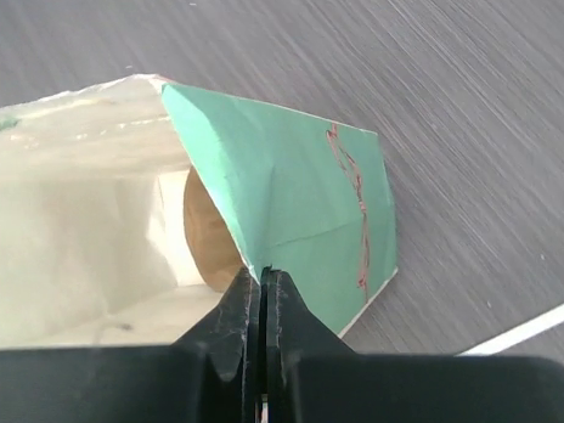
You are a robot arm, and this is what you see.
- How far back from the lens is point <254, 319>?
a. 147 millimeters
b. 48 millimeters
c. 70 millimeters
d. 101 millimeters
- d
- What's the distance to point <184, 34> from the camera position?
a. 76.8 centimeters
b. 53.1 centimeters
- b
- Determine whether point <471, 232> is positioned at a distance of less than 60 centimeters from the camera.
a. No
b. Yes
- b
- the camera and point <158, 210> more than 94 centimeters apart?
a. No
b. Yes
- a
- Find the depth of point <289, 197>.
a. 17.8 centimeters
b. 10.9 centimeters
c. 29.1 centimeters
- a
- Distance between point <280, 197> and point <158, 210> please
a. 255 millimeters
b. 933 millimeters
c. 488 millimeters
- a
